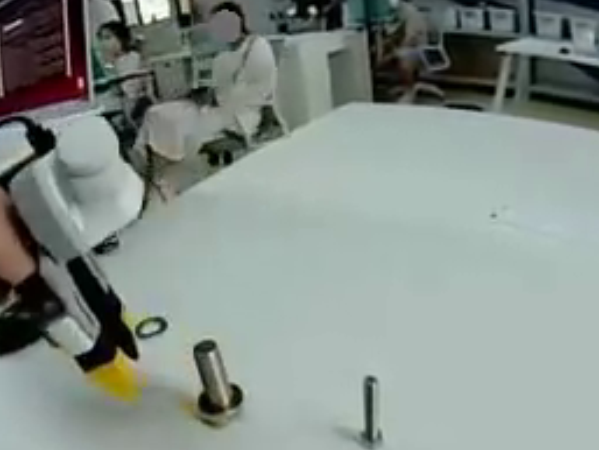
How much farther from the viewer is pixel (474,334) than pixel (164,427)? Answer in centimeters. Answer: 6.2 cm
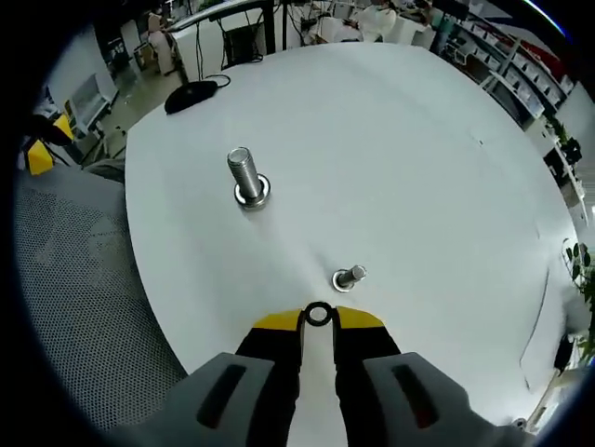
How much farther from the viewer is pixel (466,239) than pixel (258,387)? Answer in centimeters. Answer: 14.6 cm
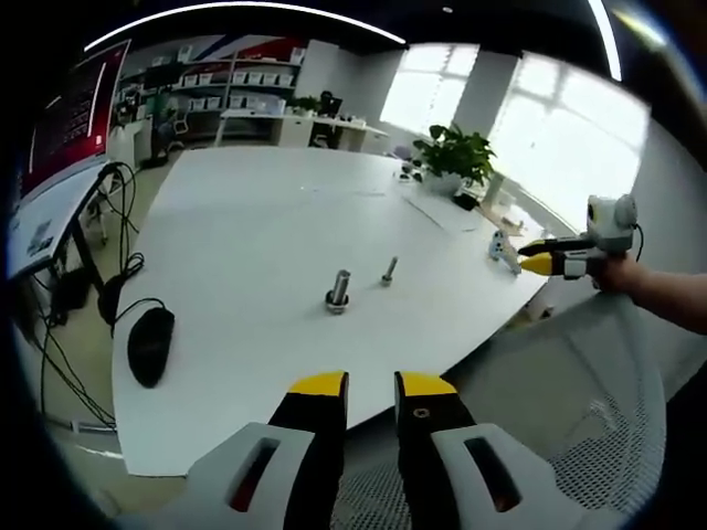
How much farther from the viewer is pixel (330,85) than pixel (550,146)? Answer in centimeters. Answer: 229.8 cm
